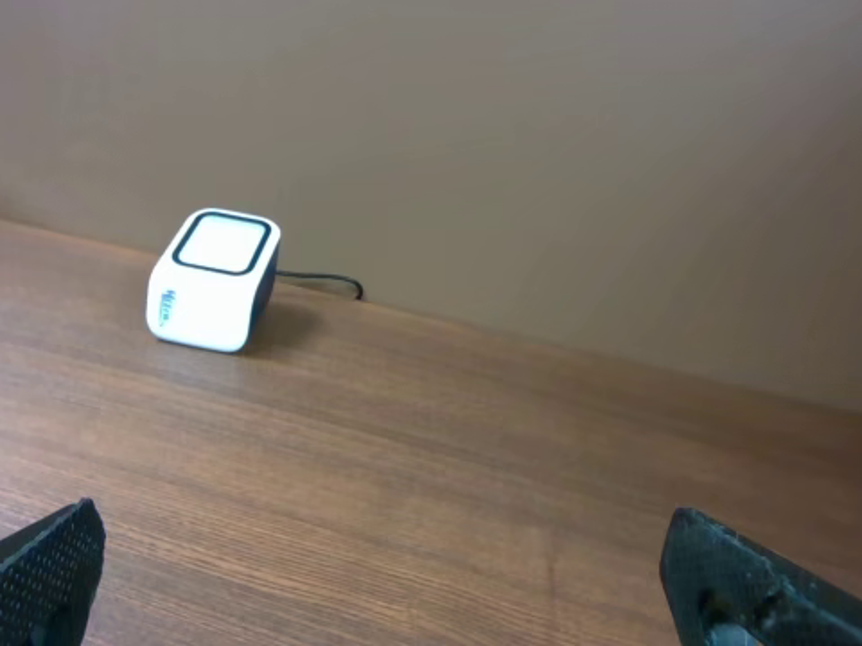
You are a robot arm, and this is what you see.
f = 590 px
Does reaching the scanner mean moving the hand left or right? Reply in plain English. Confirmed: left.
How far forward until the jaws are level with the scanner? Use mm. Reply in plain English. The scanner is 379 mm ahead.
